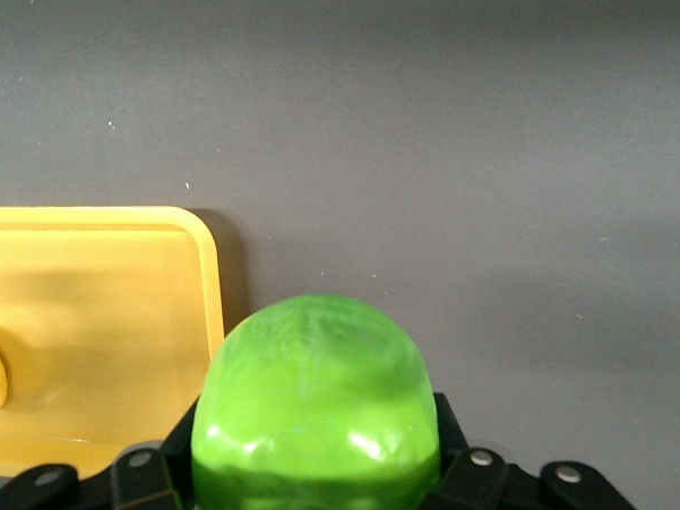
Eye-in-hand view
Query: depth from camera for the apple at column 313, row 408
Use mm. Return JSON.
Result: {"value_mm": 95}
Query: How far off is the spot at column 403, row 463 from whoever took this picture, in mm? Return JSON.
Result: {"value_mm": 98}
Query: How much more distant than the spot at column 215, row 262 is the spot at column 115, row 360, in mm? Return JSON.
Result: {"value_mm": 58}
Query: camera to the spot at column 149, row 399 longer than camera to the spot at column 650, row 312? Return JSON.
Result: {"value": true}
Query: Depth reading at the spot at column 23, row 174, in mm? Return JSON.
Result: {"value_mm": 373}
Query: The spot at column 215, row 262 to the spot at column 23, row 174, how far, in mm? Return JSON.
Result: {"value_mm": 191}
